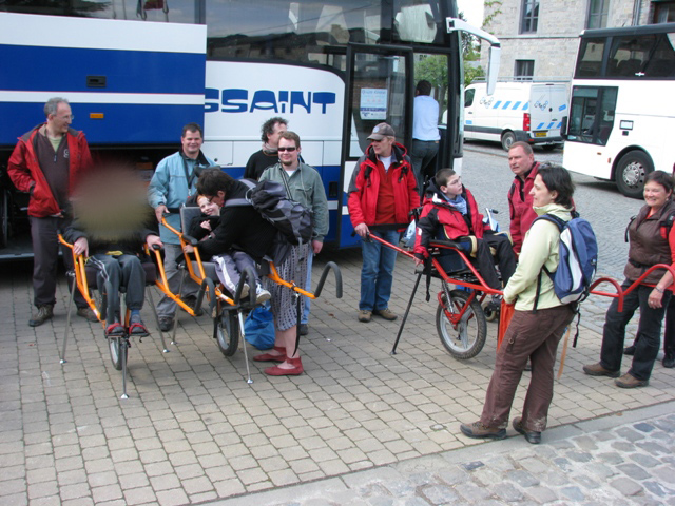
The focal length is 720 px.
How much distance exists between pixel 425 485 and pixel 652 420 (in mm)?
1948

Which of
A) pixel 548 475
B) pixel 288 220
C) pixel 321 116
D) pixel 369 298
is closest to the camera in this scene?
pixel 548 475

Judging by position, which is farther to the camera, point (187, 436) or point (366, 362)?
point (366, 362)

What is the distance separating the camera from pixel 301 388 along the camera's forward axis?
5328 millimetres

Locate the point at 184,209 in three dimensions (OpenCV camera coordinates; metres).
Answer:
(-1.20, -0.34, 5.66)

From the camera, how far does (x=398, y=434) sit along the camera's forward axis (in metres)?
4.64

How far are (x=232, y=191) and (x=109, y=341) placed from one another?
1.51 metres

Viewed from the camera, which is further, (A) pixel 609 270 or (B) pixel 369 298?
(A) pixel 609 270

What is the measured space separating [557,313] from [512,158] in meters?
1.80

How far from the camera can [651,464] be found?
4.39m

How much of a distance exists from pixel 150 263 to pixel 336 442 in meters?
2.07

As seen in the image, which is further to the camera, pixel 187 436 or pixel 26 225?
pixel 26 225

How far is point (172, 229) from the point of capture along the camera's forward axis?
19.0 ft

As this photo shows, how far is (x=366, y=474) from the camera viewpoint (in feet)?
13.5

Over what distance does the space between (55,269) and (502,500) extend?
449 centimetres

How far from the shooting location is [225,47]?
25.6 feet

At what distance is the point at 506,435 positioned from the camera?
4672 mm

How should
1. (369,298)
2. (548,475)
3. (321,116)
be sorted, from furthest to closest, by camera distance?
(321,116), (369,298), (548,475)

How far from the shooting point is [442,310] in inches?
239

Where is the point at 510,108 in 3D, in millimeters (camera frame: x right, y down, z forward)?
(5823, -4867, 24297)

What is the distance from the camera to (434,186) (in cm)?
594

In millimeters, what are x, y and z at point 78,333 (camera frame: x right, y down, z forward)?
(-2254, 702, 6301)

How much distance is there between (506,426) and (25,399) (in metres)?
3.24
